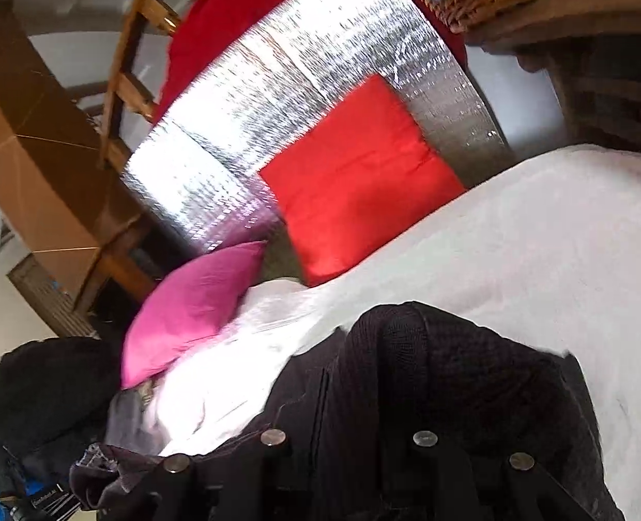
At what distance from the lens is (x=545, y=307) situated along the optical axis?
23.1 centimetres

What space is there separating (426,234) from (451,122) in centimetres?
38.9

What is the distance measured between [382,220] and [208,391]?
0.463m

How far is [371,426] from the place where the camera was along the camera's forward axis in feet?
0.274

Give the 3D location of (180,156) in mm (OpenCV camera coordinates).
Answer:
(-412, -311, 838)

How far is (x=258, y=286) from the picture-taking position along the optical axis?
678 mm

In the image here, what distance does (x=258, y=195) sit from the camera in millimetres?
880

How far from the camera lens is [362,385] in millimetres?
98

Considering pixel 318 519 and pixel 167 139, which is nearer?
pixel 318 519

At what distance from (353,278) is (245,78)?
1.915 ft

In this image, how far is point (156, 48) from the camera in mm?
778

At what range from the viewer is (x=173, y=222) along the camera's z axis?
0.952m

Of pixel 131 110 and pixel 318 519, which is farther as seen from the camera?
pixel 131 110

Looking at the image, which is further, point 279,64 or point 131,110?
point 131,110

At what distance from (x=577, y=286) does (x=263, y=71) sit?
78.4 cm

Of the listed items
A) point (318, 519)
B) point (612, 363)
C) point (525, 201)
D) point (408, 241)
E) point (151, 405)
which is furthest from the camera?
point (151, 405)

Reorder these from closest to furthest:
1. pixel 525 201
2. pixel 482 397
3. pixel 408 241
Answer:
pixel 482 397
pixel 525 201
pixel 408 241

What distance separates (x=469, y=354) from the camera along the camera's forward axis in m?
0.115

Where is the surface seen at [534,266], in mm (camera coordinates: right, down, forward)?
(217, 2, 271)

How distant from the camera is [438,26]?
549 mm

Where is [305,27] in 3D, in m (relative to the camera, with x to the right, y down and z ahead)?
(-0.048, -0.564, 0.614)

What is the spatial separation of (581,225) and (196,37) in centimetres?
93.2

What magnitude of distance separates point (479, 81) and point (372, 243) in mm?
500
